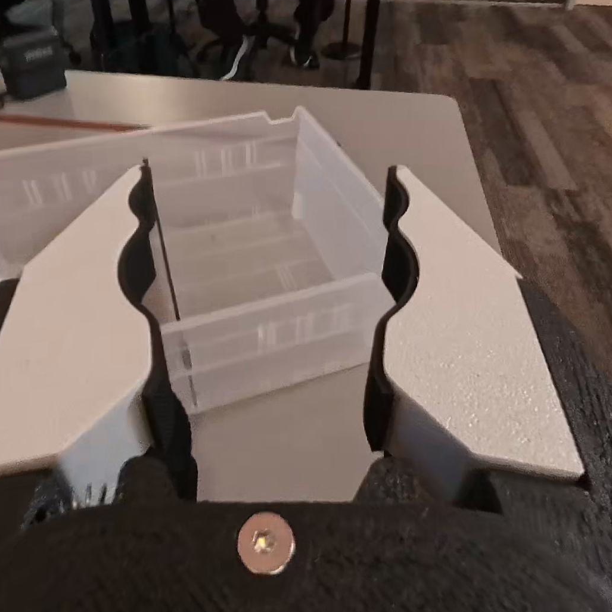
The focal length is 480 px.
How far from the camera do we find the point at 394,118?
604mm

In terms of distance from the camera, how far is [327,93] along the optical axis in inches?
25.56

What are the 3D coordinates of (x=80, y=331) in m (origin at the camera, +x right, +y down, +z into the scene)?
(-0.038, 0.003, 0.080)

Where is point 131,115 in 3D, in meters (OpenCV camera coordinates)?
(-0.234, -0.259, 0.588)

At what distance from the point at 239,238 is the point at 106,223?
33.7 centimetres

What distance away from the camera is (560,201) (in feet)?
5.533

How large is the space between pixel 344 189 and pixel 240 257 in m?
0.117

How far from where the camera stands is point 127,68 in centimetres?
183.7

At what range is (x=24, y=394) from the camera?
71mm

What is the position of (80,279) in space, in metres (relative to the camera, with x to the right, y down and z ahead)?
(-0.043, -0.006, 0.089)

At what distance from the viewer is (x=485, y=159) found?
1849 millimetres

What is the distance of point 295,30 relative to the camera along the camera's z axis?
7.997ft

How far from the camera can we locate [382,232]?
319mm

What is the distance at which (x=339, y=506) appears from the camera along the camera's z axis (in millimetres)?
59
